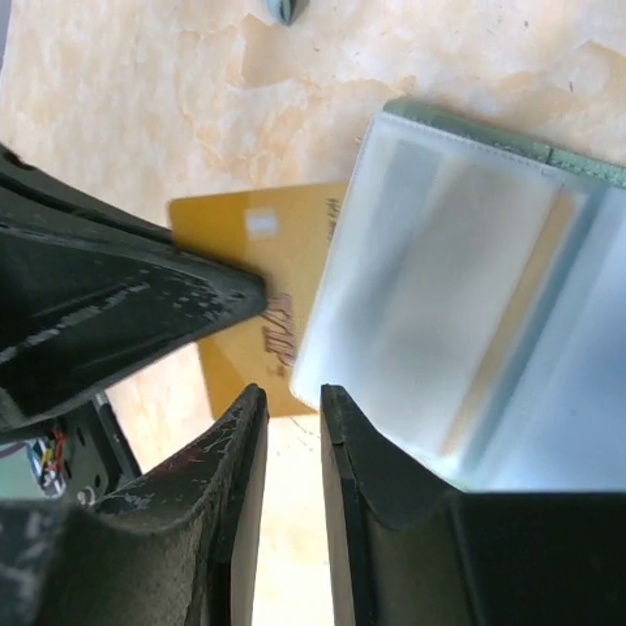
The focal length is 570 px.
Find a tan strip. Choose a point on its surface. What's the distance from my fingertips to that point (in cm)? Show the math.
Where the fingertips would meet: at (295, 394), depth ≈ 14.9 cm
Tan strip: at (561, 211), depth ≈ 14.3 cm
Forward = object depth - fingertip depth = 14.3 - 14.9 = -0.6 cm
Right of the fingertips ≈ 6.8 cm
Down from the fingertips ≈ -4.7 cm
Total distance = √(forward² + right² + down²) = √((-0.6)² + 6.8² + (-4.7)²) = 8.3 cm
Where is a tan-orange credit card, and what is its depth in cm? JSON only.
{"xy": [262, 228], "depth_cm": 16.6}
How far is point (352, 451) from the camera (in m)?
0.098
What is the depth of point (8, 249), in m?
0.149
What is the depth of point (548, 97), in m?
0.151
